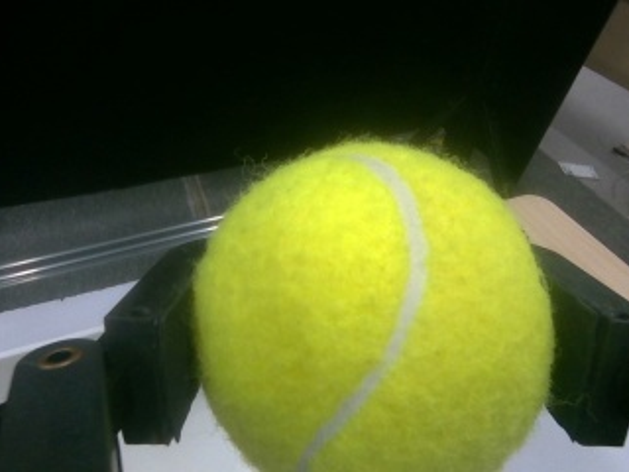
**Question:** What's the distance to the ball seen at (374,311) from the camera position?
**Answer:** That's 2.3 in.

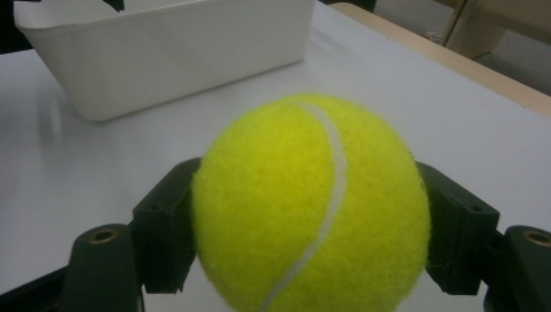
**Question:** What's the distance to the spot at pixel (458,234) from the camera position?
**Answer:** That's 2.7 in.

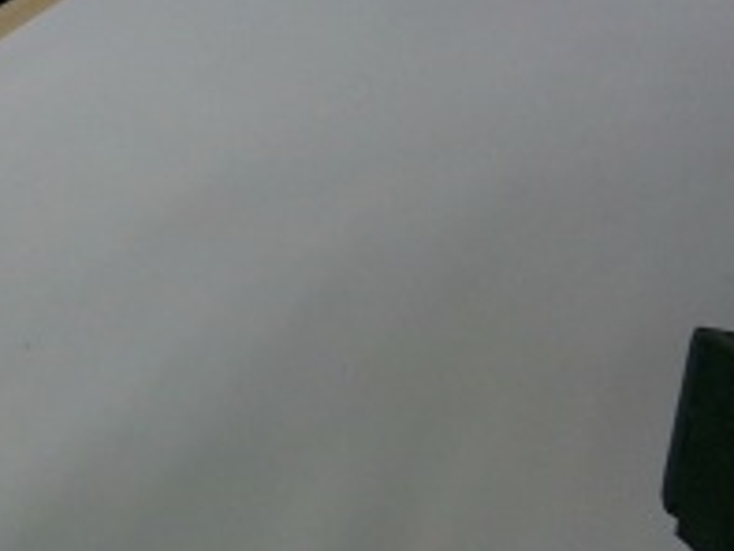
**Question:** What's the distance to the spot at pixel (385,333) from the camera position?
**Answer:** That's 11.8 in.

